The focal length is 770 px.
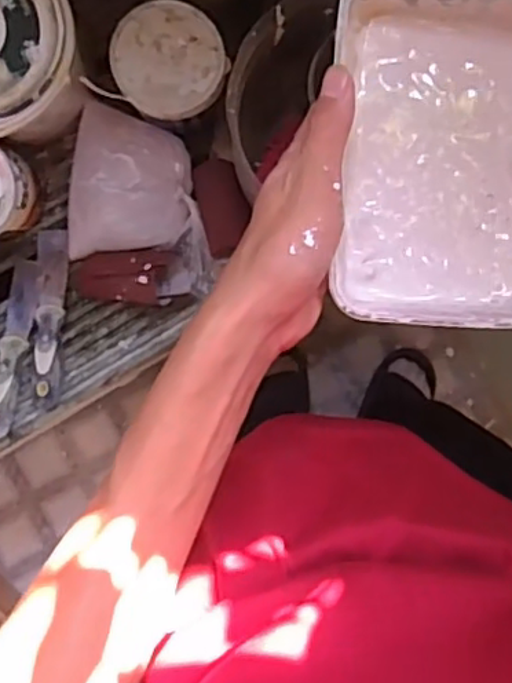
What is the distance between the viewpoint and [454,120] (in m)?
0.39

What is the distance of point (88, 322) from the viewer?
0.91m

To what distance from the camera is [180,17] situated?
2.405 ft

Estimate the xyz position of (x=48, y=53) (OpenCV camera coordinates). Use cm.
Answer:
(-18.6, -26.2, 70.1)

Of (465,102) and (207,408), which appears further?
(465,102)

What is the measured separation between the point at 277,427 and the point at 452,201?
0.19 meters

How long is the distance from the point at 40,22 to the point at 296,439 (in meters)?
0.46

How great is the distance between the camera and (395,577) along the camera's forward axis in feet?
1.28

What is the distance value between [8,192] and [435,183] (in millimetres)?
498

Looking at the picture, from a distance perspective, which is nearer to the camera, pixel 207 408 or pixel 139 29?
pixel 207 408

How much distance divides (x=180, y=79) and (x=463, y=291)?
45.5 centimetres

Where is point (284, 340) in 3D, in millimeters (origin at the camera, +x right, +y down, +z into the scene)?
(14, -1, 374)

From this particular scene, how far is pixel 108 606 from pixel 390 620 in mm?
127

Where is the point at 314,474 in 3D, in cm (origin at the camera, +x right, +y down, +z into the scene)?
(3.5, 7.7, 45.9)

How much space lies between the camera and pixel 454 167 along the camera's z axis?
0.39m

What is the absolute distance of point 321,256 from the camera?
13.52 inches

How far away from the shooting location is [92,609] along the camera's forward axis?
0.34 m

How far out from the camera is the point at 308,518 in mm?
434

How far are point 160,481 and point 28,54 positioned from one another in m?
0.50

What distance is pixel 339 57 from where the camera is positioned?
0.36 meters

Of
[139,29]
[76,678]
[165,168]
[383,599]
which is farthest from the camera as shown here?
[165,168]

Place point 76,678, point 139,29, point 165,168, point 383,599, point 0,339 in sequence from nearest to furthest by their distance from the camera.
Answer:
1. point 76,678
2. point 383,599
3. point 139,29
4. point 165,168
5. point 0,339

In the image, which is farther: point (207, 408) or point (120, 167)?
point (120, 167)
